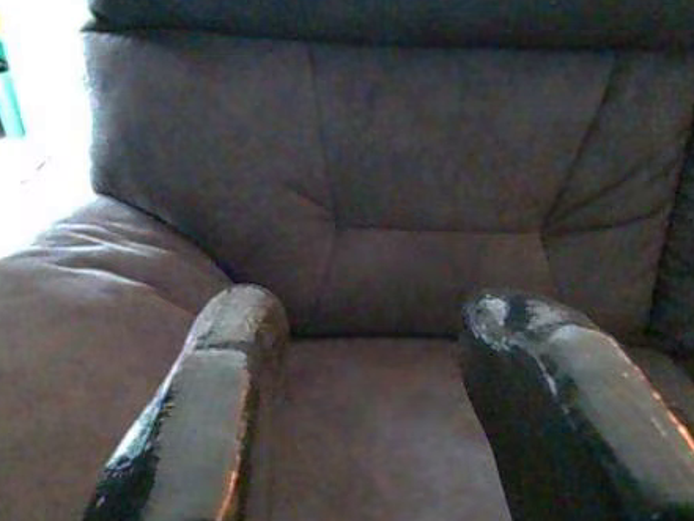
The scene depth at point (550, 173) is 27.6 in.
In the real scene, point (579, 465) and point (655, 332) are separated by 30.6 in, point to point.
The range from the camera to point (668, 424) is 2.5 in.
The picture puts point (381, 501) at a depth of 19.6 in.
